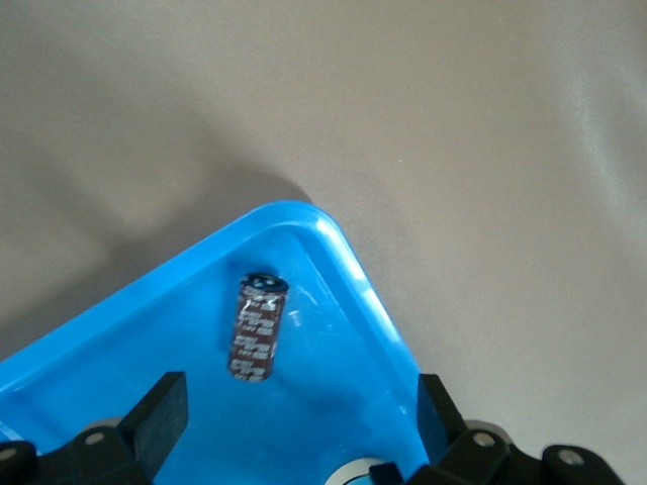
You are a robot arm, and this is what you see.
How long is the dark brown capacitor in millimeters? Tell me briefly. About 65 mm.
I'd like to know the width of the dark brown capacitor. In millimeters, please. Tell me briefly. Best guess: 25 mm.
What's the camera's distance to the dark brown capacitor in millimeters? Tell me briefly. Maybe 228 mm.
